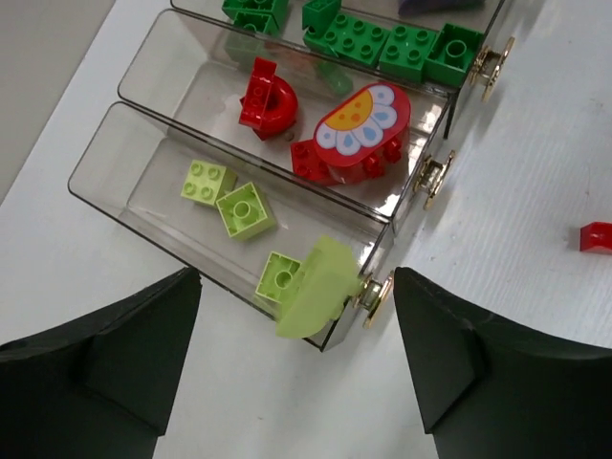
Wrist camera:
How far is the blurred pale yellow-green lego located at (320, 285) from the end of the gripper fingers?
Looks like 27 millimetres.

